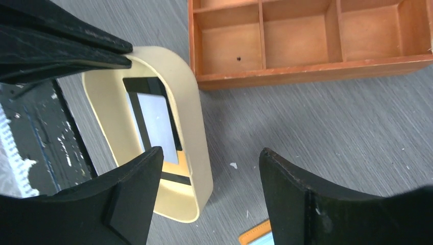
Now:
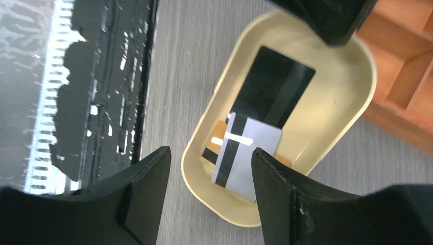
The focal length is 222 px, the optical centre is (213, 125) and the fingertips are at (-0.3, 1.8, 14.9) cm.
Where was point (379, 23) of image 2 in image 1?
[212, 14]
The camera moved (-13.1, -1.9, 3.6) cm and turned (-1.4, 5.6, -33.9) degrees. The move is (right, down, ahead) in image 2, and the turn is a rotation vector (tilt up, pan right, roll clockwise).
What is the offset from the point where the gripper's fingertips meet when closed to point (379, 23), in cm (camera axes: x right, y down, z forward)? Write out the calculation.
Match in image 1: (212, 14)
Lens distortion: small
Without the rotation = (212, 14) rotated by (1.4, -5.6, 33.9) degrees = (255, 21)
Parallax in x = 255 − 379 = -124 px
Pixels from centre = 255 − 213 = 42 px
Depth = (focal length × move right − pixels from centre × move ahead) ÷ parallax = (222 × (-13.1) − 42 × 3.6) ÷ (-124) = (-2908.2 − 151.2) ÷ (-124) = -3059.4 ÷ (-124) = 24.7 cm
Right of the camera ≈ 18.8 cm
Down from the camera ≈ -11.5 cm
Offset = (right, down, depth) − fingertips = (18.8, -11.5, 24.7) − (-0.3, 1.8, 14.9) = (19.1, -13.3, 9.8) cm
Between the fingers? no
